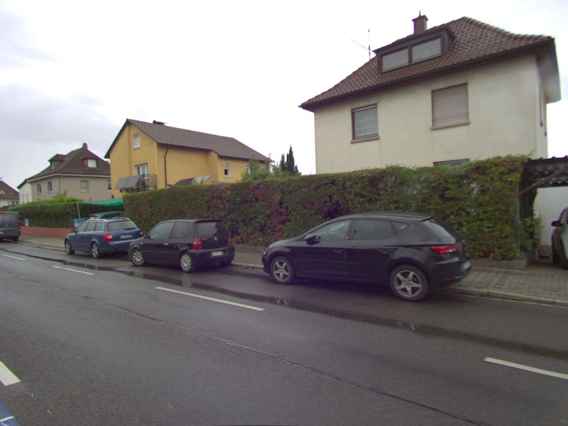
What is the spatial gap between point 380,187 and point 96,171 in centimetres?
4161

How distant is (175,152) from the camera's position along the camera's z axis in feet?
96.4

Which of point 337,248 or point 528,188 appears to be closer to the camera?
point 337,248

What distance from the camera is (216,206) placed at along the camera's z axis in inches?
541

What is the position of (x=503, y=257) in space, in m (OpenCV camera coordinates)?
(4.86, 0.96, 8.26)

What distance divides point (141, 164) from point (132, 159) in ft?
4.55

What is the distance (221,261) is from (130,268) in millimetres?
2891

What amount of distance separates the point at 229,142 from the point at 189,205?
24.1 meters

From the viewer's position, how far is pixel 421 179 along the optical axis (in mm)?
9174

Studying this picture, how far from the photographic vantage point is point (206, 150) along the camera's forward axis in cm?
3136

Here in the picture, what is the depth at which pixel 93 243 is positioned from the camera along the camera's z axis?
41.4ft

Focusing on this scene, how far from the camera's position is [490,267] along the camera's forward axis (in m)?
8.33

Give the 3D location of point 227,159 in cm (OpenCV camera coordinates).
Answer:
(-522, -477, 3228)

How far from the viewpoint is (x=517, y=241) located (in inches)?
321

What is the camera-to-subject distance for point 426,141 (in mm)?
14830

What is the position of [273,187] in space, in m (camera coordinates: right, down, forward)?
(-0.39, -0.84, 12.01)

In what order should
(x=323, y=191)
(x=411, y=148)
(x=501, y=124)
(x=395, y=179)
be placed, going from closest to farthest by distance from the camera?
(x=395, y=179) < (x=323, y=191) < (x=501, y=124) < (x=411, y=148)

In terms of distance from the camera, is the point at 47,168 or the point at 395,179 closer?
the point at 395,179

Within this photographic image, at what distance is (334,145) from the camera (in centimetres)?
1733

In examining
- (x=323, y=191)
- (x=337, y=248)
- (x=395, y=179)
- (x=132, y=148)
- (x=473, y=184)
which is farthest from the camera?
(x=132, y=148)

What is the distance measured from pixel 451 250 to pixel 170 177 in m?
26.3

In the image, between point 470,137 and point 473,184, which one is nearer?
point 473,184

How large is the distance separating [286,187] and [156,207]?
751 cm
